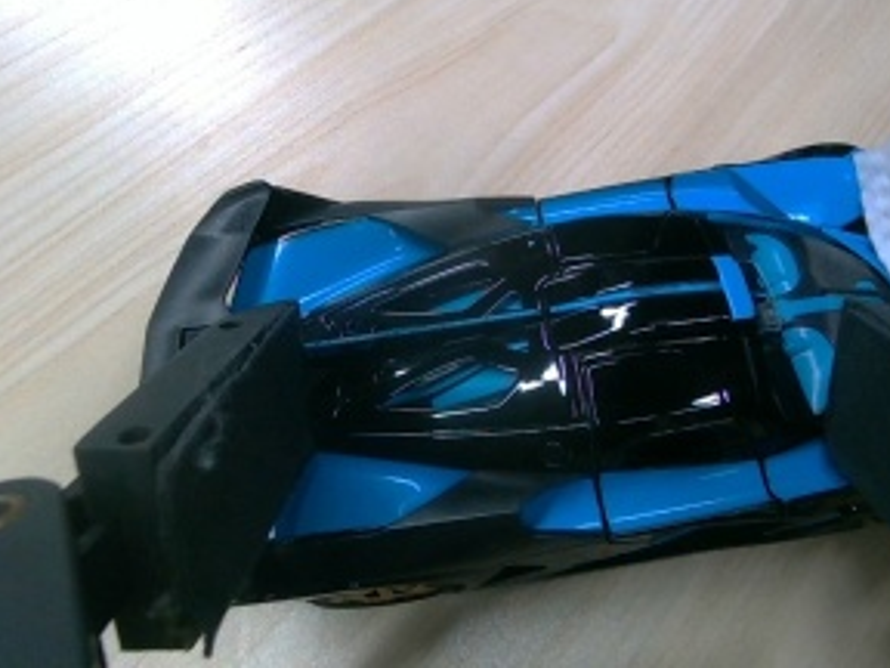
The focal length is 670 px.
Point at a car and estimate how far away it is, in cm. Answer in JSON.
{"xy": [570, 347], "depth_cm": 9.9}
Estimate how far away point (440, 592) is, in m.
0.104
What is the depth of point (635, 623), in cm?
11.0
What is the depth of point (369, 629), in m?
0.111
